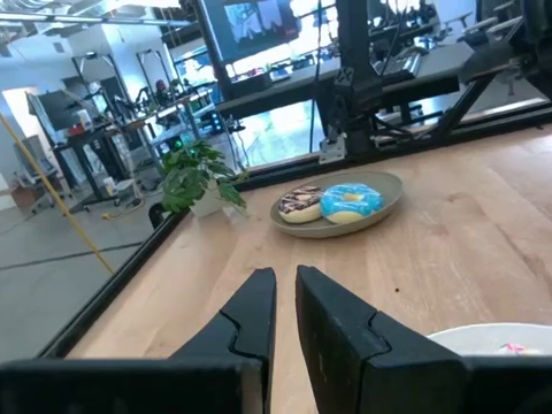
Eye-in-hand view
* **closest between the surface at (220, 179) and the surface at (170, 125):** surface at (220, 179)
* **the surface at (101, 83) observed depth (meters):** 4.21
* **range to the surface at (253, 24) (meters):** 1.30
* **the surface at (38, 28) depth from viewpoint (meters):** 4.33
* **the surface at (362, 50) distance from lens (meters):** 0.65
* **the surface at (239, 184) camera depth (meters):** 0.78
